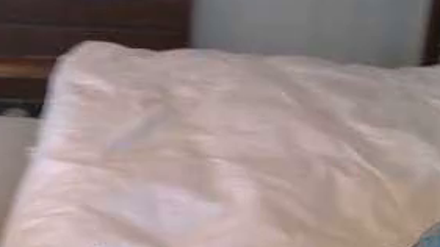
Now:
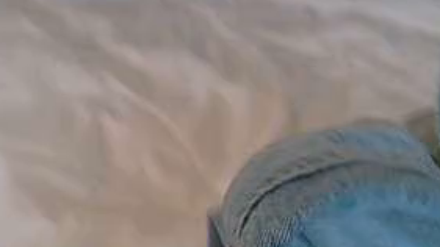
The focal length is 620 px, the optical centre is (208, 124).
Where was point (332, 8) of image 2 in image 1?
out of view
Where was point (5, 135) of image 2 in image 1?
[257, 170]
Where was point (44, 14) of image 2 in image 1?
[296, 88]
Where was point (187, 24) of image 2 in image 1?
[421, 114]
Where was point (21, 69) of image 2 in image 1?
[273, 126]
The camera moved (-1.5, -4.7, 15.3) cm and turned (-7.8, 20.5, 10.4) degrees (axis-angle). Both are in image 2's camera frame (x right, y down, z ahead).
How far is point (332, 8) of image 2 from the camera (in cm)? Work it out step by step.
Same point in image 1: out of view, so can't triangulate
Depth by eye ≈ 127.1 cm
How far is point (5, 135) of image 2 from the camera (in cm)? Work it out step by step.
Same point in image 1: (257, 170)
Lens distortion: small
Corrected for the turn = (257, 170) rotated by (7.8, -20.5, -10.4) degrees = (31, 96)
Disparity in y = 96 - 135 = -39 px
Pixels from centre = 96 - 124 = -28 px
Depth = (focal length * move down - pixels from centre * move ahead) / disparity = (620 * (-4.7) - (-28) * 15.3) / (-39) = (-2914 - (-428.4)) / (-39) = -2485.6 / (-39) = 63.7 cm
